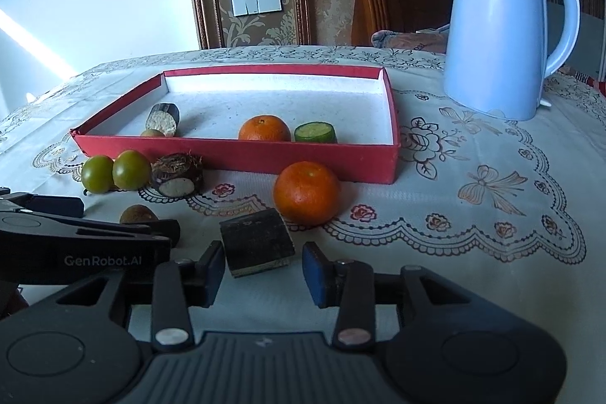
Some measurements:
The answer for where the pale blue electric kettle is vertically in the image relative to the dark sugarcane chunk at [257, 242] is up.
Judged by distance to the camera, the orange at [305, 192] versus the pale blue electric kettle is closer.
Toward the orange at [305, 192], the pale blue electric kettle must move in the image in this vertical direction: down.
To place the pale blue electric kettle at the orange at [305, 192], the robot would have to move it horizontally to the left in the image.
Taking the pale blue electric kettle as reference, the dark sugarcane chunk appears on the left side in the photo.
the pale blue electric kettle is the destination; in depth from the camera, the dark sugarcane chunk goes farther
